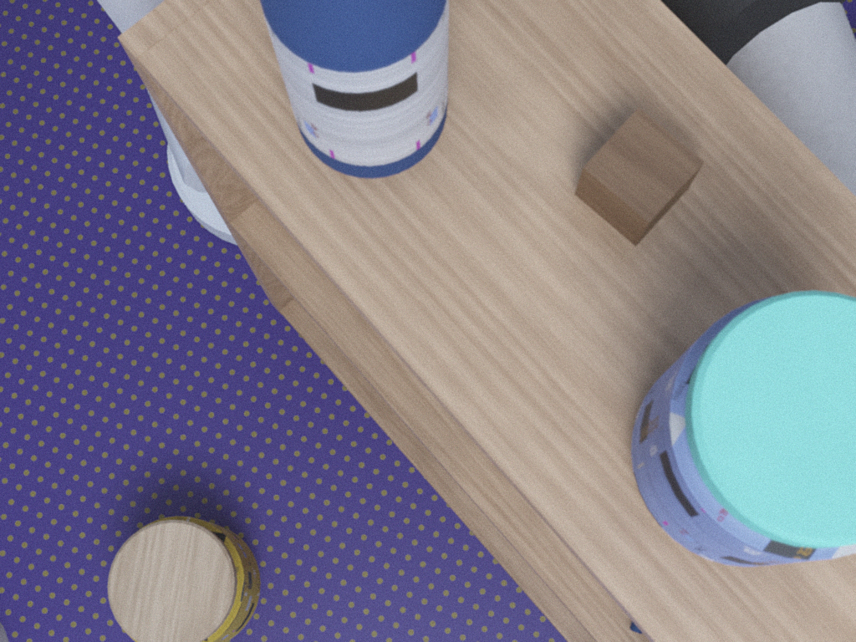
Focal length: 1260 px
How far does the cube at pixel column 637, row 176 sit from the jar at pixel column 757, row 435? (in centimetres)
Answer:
13
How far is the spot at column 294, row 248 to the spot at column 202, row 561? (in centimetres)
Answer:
23
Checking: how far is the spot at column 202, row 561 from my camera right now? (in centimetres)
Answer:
81
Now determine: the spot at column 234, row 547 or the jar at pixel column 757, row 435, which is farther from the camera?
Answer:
spot at column 234, row 547
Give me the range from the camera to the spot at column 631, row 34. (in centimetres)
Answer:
50
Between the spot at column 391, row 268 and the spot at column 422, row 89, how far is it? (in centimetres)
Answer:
8
